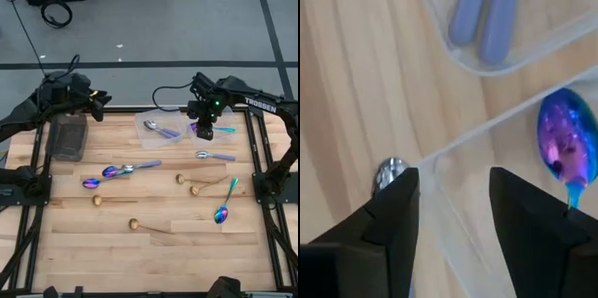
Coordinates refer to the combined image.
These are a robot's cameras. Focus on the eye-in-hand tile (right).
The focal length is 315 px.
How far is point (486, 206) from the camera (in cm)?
23.5
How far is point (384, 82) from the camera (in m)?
0.234
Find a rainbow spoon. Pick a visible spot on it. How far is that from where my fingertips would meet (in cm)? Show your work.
Where the fingertips would meet: pixel (459, 177), depth ≈ 10.9 cm
Rainbow spoon: pixel (570, 142), depth ≈ 20.6 cm
Forward = object depth - fingertip depth = 20.6 - 10.9 = 9.7 cm
Right of the fingertips ≈ 8.2 cm
Down from the fingertips ≈ -0.6 cm
Straight-line distance = √(forward² + right² + down²) = √(9.7² + 8.2² + (-0.6)²) = 12.7 cm
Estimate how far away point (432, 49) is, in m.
0.228
